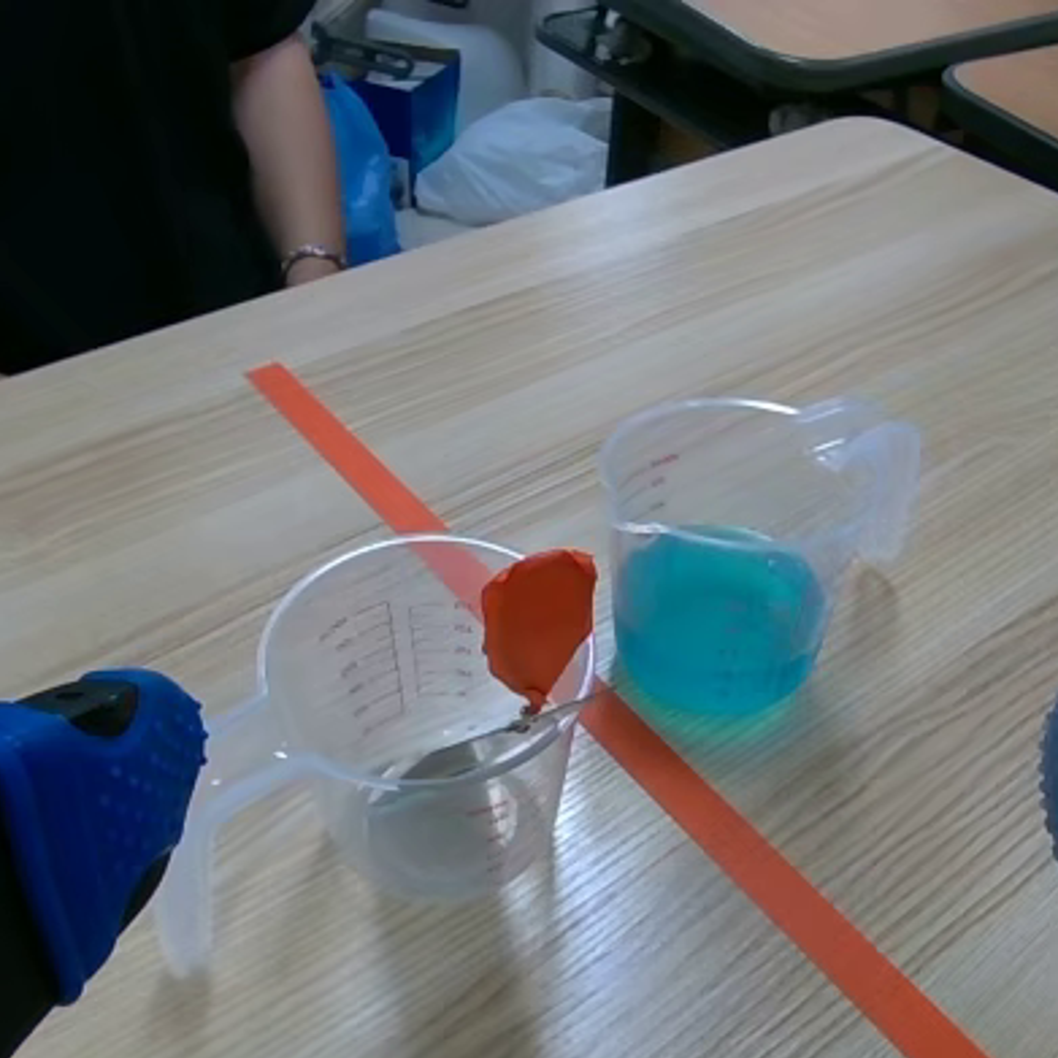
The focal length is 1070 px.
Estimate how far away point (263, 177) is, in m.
0.819
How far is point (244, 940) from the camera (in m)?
0.334
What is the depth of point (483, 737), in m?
0.385
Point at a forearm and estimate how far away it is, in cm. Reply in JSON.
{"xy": [280, 106], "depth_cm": 81.3}
